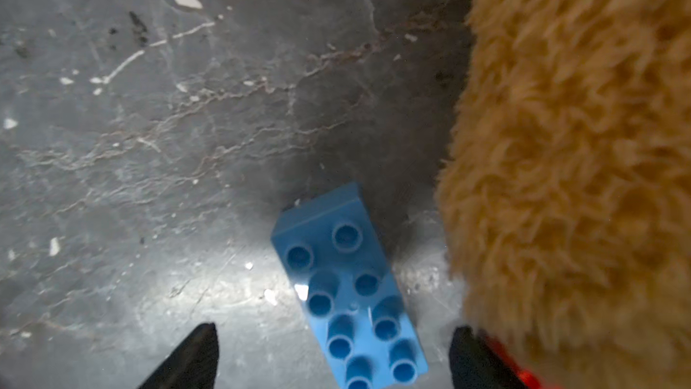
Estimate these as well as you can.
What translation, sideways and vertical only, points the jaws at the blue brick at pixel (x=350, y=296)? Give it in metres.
0.003 metres right, 0.004 metres up.
